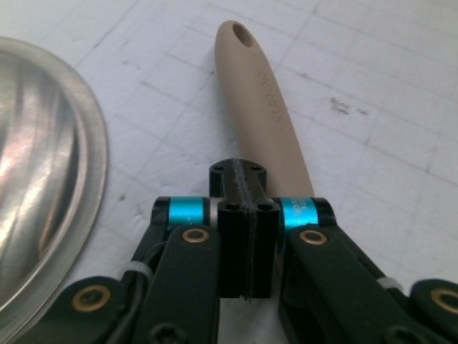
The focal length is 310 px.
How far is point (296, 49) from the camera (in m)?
0.144
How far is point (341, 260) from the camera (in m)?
0.060
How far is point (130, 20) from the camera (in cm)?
15.3
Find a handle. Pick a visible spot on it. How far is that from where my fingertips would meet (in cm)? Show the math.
Where the fingertips would meet: at (231, 192), depth ≈ 11.4 cm
Handle: at (268, 145), depth ≈ 9.4 cm
Ahead = object depth - fingertip depth = 9.4 - 11.4 = -2.0 cm
Right of the fingertips ≈ 1.0 cm
Down from the fingertips ≈ -1.5 cm
Total distance = √(ahead² + right² + down²) = √((-2.0)² + 1.0² + (-1.5)²) = 2.7 cm
